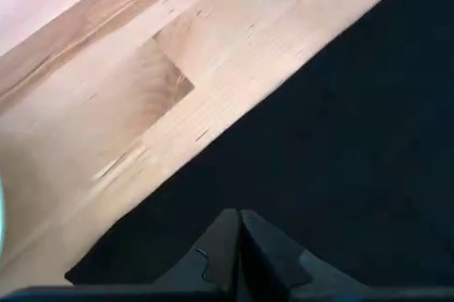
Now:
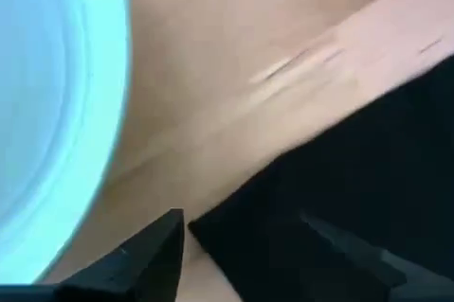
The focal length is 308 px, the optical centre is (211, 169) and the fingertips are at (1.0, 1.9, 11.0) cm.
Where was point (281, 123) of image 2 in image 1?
[115, 200]
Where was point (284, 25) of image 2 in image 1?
[108, 140]
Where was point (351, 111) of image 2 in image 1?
[159, 183]
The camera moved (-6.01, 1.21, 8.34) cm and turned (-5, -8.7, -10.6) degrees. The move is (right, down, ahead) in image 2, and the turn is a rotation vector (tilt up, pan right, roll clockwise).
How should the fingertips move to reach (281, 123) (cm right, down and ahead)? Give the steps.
In image 1: (115, 200)
Lens distortion: small
Without the rotation = (115, 200) rotated by (5, 8.7, 10.6) degrees = (163, 159)
Shift in x = 163 - 281 = -118 px
Pixels from centre = 163 - 211 = -48 px
Depth = (focal length * move right - pixels from centre * move ahead) / shift = (308 * (-6.01) - (-48) * 8.34) / (-118) = (-1851.08 - (-400.32)) / (-118) = -1450.76 / (-118) = 12.3 cm
Right of the camera = (x - centre x) * depth / focal length = (281 - 211) * 12.3 / 308 = 2.8 cm
Down from the camera = (y - centre y) * depth / focal length = (123 - 169) * 12.3 / 308 = -1.8 cm
From the fingertips = (right, down, depth) - fingertips = (2.8, -1.8, 12.3) - (1.0, 1.9, 11.0) = (1.8, -3.7, 1.3) cm
Is that point where the fingertips would close? no
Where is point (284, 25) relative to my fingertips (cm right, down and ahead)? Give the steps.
In image 1: (108, 140)
Lens distortion: small
Without the rotation = (108, 140) rotated by (5, 8.7, 10.6) degrees = (166, 100)
Shift in x = 166 - 284 = -118 px
Pixels from centre = 166 - 211 = -45 px
Depth = (focal length * move right - pixels from centre * move ahead) / shift = (308 * (-6.01) - (-45) * 8.34) / (-118) = (-1851.08 - (-375.3)) / (-118) = -1475.78 / (-118) = 12.5 cm
Right of the camera = (x - centre x) * depth / focal length = (284 - 211) * 12.5 / 308 = 3.0 cm
Down from the camera = (y - centre y) * depth / focal length = (25 - 169) * 12.5 / 308 = -5.8 cm
From the fingertips = (right, down, depth) - fingertips = (3.0, -5.8, 12.5) - (1.0, 1.9, 11.0) = (2.0, -7.7, 1.5) cm
Is that point where the fingertips would close? no
